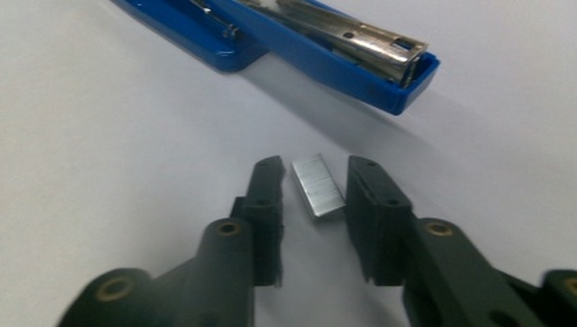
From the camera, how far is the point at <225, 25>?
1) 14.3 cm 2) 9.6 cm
1
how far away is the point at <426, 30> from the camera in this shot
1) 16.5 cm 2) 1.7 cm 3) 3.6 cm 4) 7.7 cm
1
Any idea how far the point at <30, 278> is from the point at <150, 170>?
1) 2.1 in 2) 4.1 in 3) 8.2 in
1
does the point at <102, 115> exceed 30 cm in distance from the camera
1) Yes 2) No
2
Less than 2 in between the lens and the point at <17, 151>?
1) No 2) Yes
1
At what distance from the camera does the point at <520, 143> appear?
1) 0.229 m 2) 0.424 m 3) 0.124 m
3
